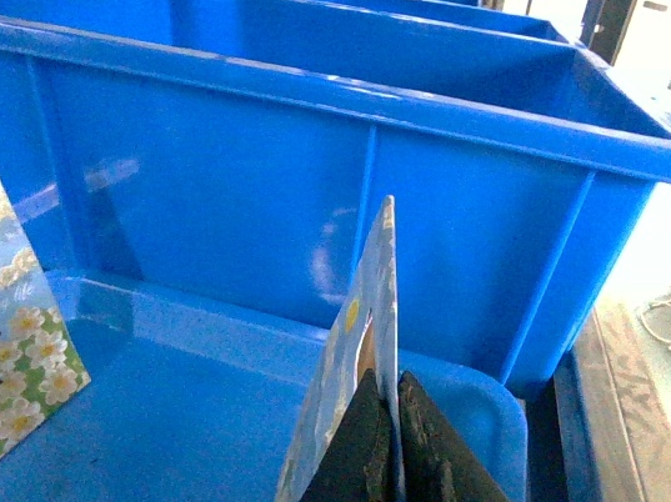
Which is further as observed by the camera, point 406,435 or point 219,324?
point 219,324

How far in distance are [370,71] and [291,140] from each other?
34.7cm

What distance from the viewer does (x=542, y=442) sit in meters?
0.287

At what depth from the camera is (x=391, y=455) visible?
83 millimetres

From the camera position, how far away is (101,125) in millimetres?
279

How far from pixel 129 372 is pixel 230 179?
0.134 metres

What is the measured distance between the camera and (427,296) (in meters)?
0.276

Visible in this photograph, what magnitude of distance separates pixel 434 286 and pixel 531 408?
0.357ft

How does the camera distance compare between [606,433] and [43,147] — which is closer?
[606,433]

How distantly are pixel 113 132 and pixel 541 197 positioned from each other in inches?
8.92

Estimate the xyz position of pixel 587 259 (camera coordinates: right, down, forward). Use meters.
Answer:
(0.124, 0.004, 0.244)

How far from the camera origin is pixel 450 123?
0.222m

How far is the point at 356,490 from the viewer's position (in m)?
0.066

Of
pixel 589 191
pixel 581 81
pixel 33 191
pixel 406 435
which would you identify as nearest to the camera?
pixel 406 435

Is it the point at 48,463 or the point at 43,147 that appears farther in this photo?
the point at 43,147

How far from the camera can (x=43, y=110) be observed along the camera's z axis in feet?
0.922

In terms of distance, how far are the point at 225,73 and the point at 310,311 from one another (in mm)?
142

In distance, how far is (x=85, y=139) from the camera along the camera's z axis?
0.288 metres

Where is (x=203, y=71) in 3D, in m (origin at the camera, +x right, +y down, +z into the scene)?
(-0.062, -0.085, 0.241)

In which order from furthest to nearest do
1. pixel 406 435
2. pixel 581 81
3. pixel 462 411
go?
1. pixel 581 81
2. pixel 462 411
3. pixel 406 435

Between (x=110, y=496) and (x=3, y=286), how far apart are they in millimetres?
112

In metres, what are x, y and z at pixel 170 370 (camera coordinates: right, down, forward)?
(-0.100, 0.073, 0.305)

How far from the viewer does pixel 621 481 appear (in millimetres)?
232
